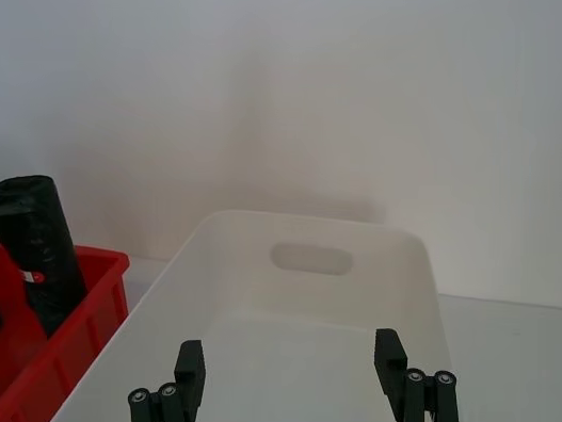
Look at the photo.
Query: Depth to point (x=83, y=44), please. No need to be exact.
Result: 41 cm.
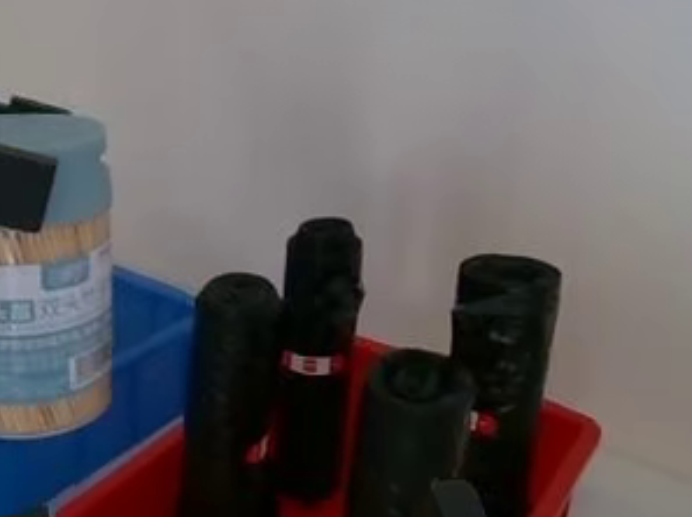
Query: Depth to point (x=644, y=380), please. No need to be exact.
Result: 59 cm.
